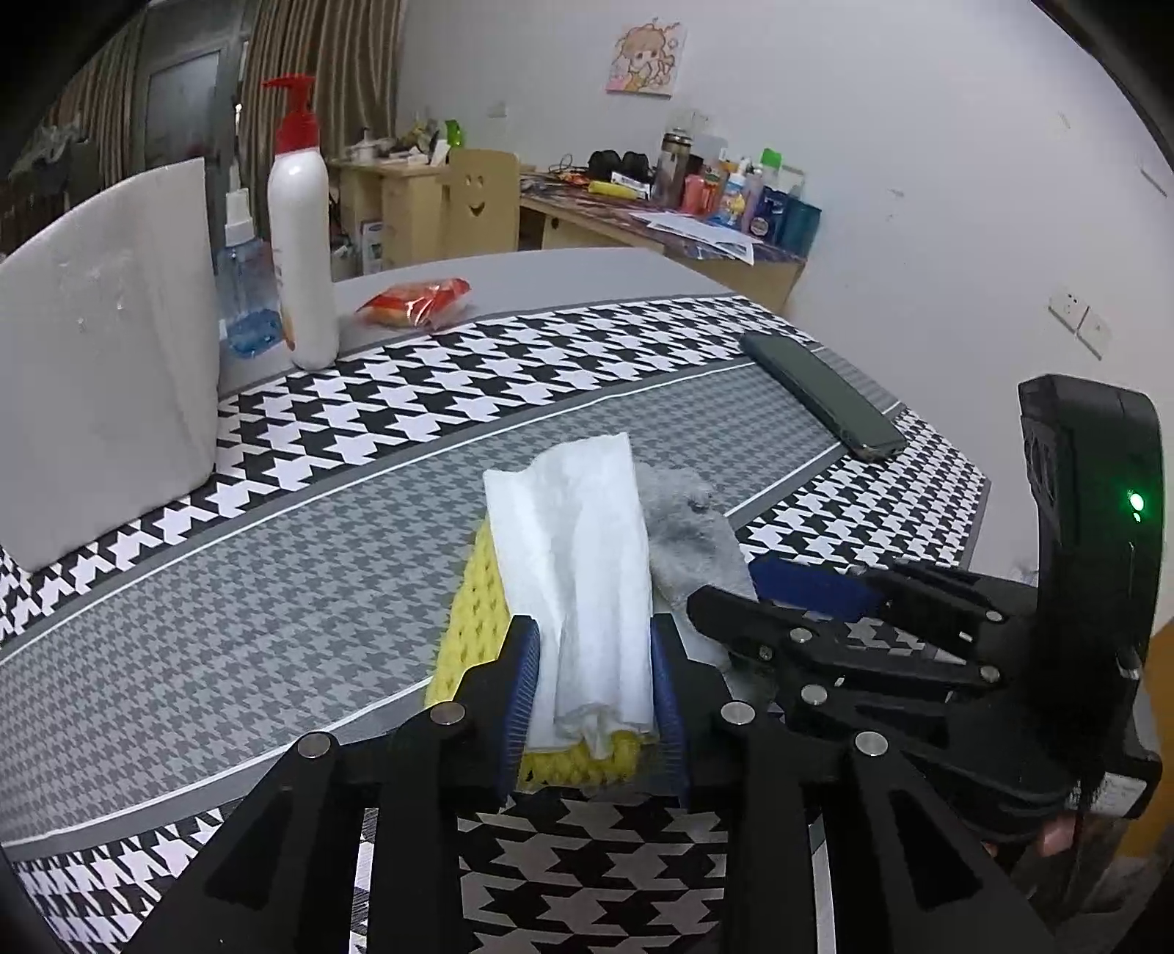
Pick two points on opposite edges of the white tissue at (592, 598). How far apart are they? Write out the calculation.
Actual size ≈ 3.9 cm
Edges: (511, 612), (650, 588)
Apparent size = √((650 - 511)² + (612 - 588)²) = 141 px
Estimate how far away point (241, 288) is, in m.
0.216
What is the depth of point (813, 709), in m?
0.087
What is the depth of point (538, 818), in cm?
11.4
